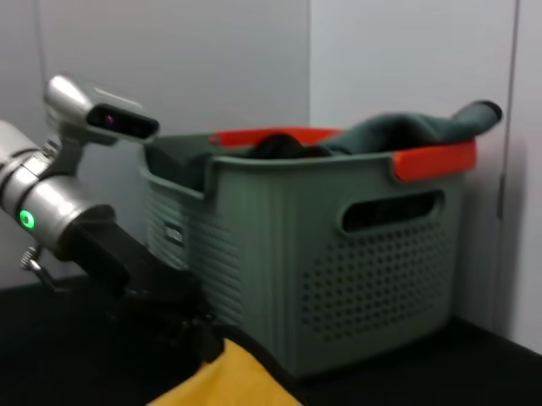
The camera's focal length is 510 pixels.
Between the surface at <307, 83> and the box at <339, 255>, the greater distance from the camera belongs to the surface at <307, 83>.
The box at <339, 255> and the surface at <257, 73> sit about 0.464m from each other.
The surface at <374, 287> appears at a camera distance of 0.462m.
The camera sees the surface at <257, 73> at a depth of 0.811m.
